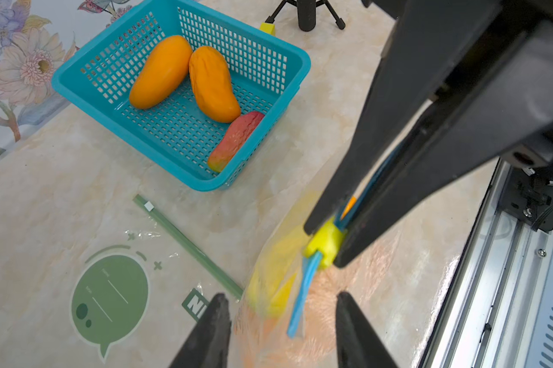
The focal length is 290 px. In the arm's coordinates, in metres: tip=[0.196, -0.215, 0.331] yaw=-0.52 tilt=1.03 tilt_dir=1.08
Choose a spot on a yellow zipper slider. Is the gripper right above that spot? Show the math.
Yellow zipper slider: at (324, 245)
Where the gripper would land: (295, 330)
Offset right in the picture ≈ 0.014 m
Offset up in the picture ≈ 0.018 m
Picture right, in the arm's axes = (cos(yaw), sin(yaw)) = (cos(-0.52), sin(-0.52)) = (0.868, -0.497)
Picture up, in the arm's axes = (-sin(yaw), cos(yaw)) = (0.497, 0.868)
Move = offset right × picture right + offset up × picture up = 0.014 × (0.868, -0.497) + 0.018 × (0.497, 0.868) = (0.021, 0.009) m
Goal = tip + move = (0.196, -0.215) + (0.021, 0.009) = (0.217, -0.206) m
Distance to move = √(0.021² + 0.009²) = 0.023 m
Lined up (within 0.02 m)? 0.023 ≥ 0.02, so no
